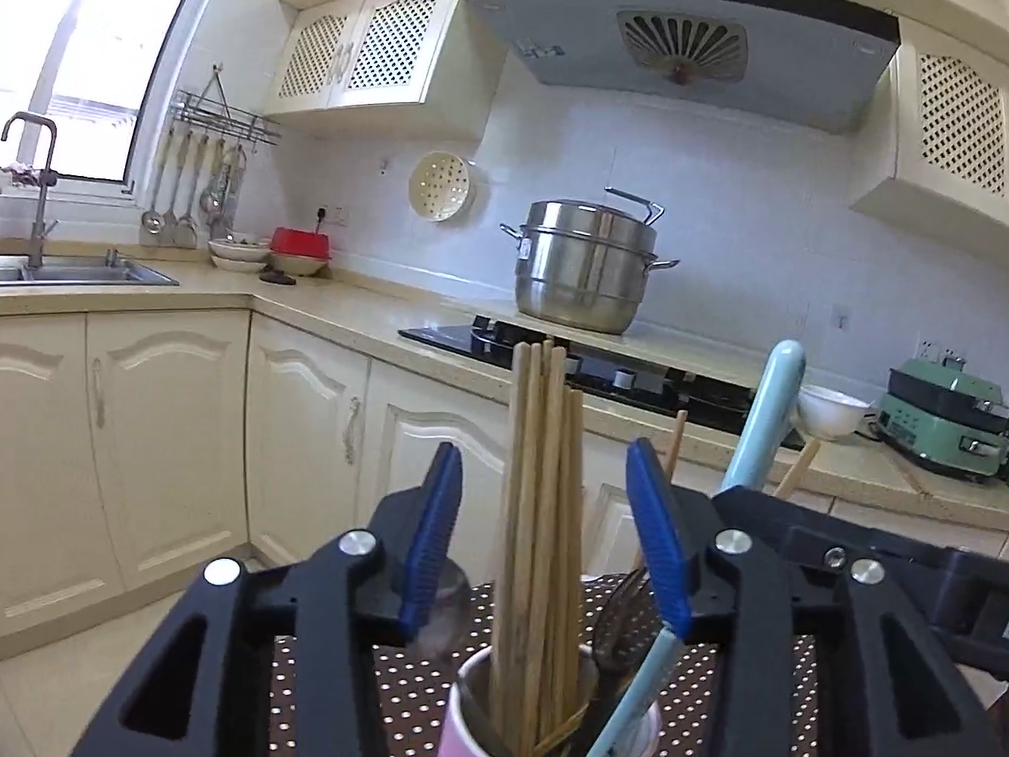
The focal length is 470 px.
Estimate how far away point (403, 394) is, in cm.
78.1
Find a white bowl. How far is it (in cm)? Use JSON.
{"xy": [834, 413], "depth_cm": 68.8}
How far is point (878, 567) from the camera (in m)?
0.06
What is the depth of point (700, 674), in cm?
26.7
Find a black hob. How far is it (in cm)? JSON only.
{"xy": [599, 360], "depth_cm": 81.7}
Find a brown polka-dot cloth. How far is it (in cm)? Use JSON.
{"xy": [685, 724], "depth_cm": 21.6}
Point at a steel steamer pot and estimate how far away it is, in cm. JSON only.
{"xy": [587, 265], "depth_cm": 87.5}
